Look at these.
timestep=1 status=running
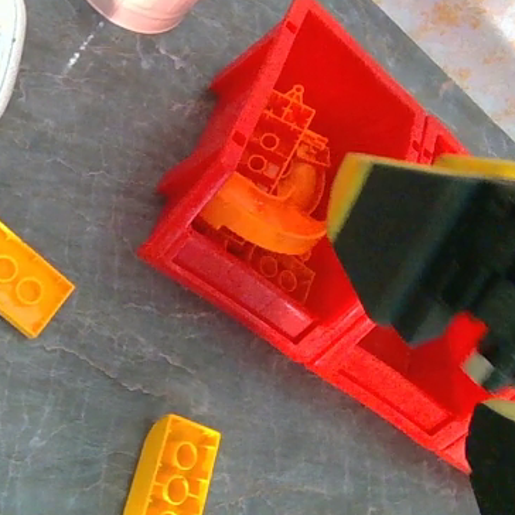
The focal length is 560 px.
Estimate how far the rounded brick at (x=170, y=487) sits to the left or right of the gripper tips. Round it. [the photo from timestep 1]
left: 1cm
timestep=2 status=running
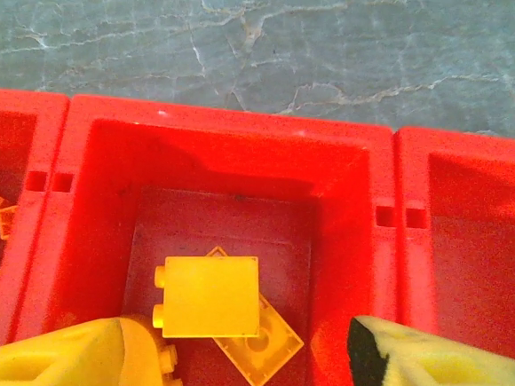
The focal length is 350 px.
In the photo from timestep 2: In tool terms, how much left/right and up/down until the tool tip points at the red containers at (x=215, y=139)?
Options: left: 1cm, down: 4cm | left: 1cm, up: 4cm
left: 1cm, up: 4cm
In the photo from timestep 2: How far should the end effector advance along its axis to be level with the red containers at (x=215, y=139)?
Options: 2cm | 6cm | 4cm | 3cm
6cm
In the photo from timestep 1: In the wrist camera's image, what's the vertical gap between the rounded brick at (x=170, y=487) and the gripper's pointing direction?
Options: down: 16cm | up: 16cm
down: 16cm
